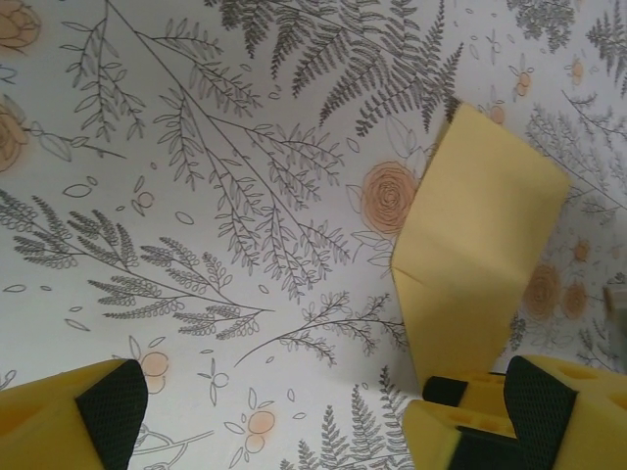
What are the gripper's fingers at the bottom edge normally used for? They are used for grasping and holding objects.
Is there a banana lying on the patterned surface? No, there isn't.
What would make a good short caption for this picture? Folded yellow piece on a botanical print
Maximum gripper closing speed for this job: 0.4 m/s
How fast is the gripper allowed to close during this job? It may close at up to 0.4 m/s.
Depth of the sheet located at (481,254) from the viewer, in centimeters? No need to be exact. 24cm
